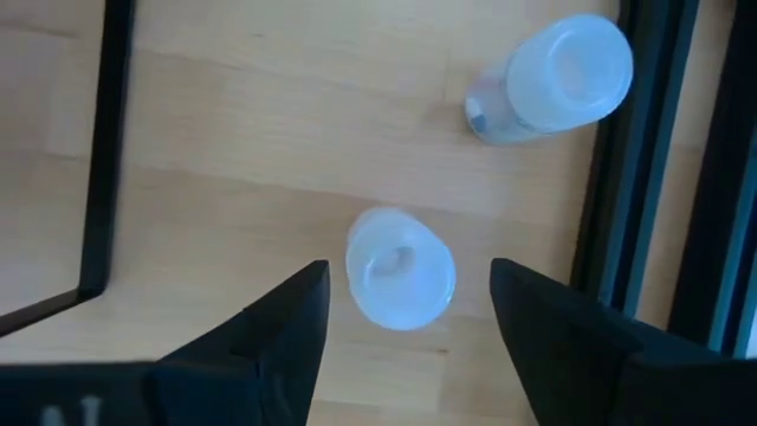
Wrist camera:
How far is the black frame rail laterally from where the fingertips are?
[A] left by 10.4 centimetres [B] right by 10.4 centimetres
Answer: B
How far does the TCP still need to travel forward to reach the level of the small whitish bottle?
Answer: 0.9 centimetres
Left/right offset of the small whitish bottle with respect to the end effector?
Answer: left by 0.4 centimetres
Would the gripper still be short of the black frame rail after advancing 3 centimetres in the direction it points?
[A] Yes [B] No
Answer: A
